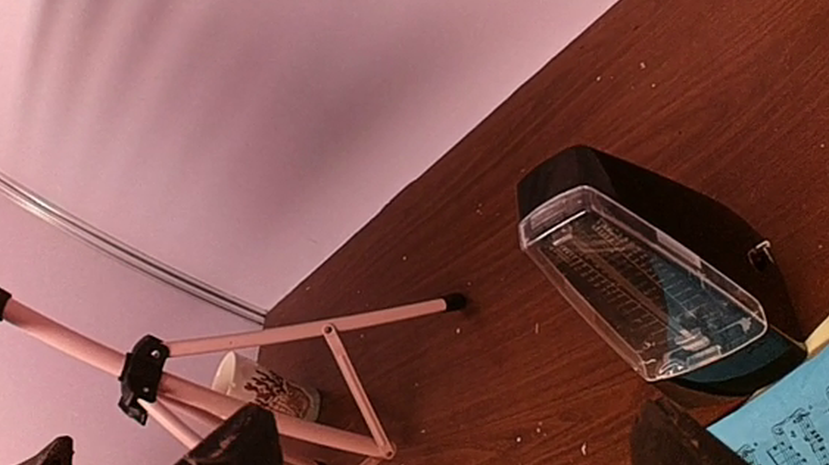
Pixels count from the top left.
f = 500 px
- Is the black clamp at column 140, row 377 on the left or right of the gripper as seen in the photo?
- left
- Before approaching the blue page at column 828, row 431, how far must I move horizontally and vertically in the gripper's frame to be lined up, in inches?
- 8.4 in to the right, then 5.0 in down
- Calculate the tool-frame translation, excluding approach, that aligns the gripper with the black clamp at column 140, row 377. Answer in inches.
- 9.3 in to the left, then 7.3 in down
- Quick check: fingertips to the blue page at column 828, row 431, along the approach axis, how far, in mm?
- 59 mm
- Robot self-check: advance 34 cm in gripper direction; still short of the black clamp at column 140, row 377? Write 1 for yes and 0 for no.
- 0
